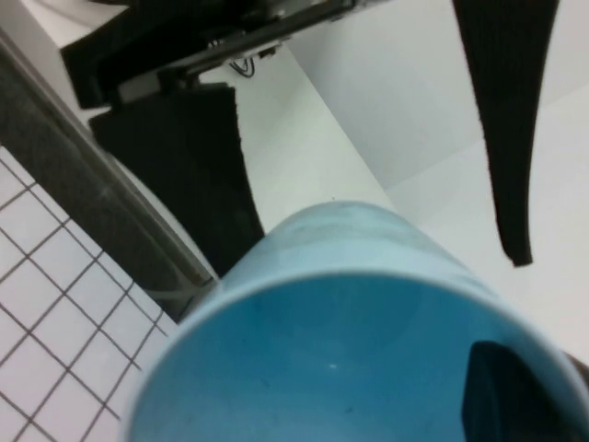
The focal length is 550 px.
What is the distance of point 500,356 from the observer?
10.3 centimetres

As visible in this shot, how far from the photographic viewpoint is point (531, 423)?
0.080 m

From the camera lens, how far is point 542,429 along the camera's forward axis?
0.079 meters
